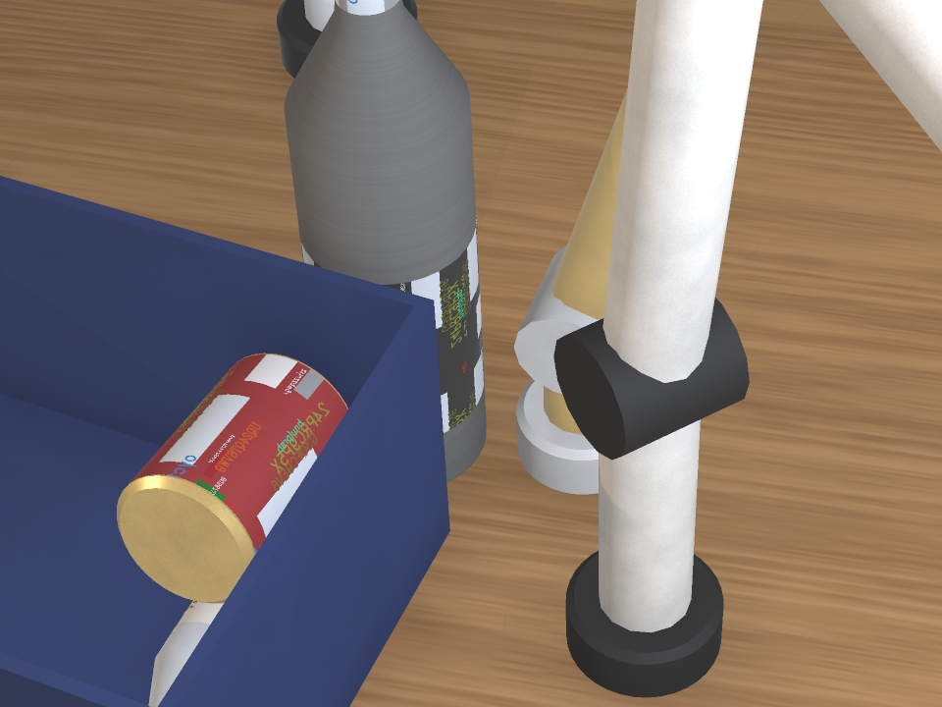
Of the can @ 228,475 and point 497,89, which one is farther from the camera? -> Point 497,89.
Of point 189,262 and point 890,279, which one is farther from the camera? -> Point 890,279.
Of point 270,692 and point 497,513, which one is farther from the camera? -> Point 497,513.
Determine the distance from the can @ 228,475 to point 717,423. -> 1.0 feet.
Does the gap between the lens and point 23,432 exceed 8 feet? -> No.
